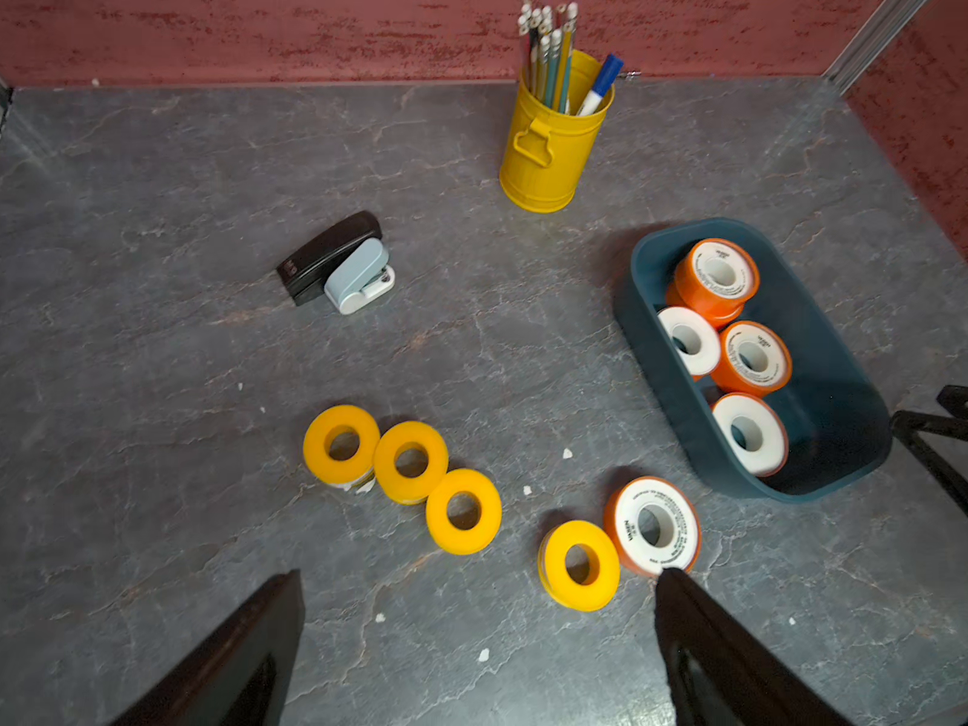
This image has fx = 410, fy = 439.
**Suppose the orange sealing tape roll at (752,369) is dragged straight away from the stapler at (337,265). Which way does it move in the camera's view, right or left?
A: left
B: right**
B: right

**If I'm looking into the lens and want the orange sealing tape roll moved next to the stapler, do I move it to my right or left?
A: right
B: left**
A: right

